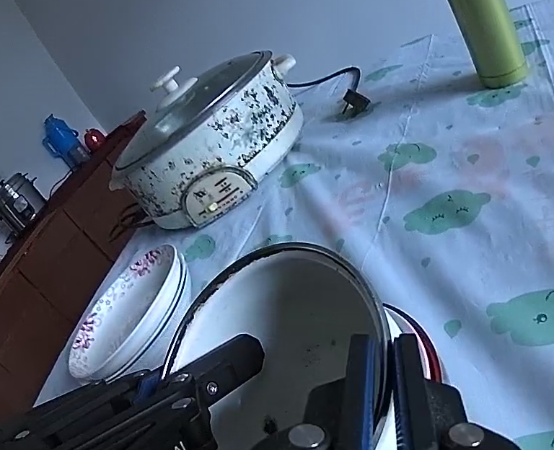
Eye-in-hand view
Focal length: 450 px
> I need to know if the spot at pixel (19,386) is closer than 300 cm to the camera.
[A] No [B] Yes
[B]
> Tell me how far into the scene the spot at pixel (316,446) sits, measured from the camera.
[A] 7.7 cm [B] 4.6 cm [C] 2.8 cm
[A]
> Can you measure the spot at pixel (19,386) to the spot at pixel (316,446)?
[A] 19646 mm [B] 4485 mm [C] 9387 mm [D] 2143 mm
[D]
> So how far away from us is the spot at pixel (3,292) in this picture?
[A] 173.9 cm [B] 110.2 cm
[A]
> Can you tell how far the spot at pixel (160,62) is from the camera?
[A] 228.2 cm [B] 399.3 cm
[A]
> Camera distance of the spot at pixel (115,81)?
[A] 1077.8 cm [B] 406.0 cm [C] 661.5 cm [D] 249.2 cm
[D]
